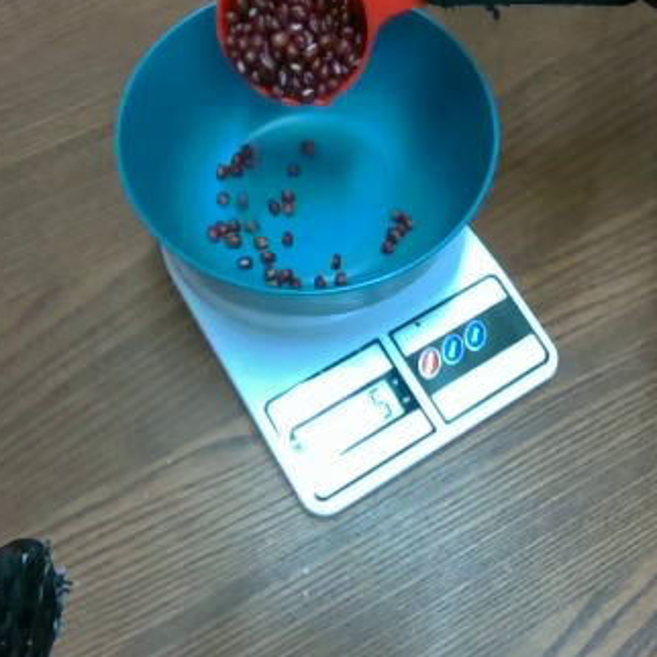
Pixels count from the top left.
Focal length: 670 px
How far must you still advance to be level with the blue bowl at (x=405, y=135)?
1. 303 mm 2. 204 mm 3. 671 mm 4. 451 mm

1. 303 mm

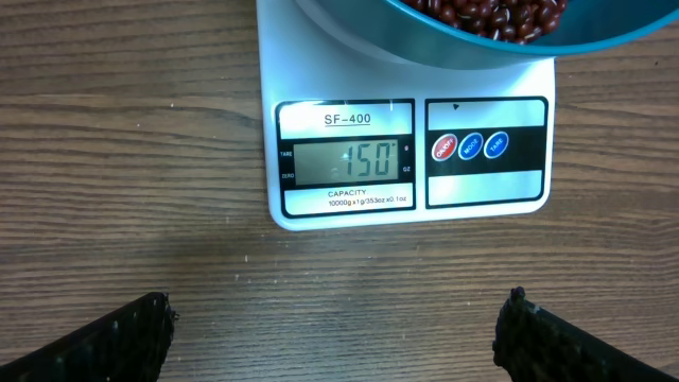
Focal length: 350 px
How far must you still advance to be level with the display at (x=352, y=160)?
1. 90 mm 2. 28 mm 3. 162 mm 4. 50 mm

1. 90 mm

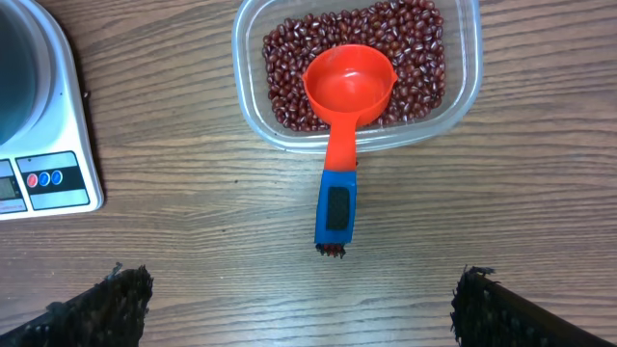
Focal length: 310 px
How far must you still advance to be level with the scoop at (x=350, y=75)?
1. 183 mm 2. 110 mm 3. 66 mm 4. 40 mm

1. 183 mm

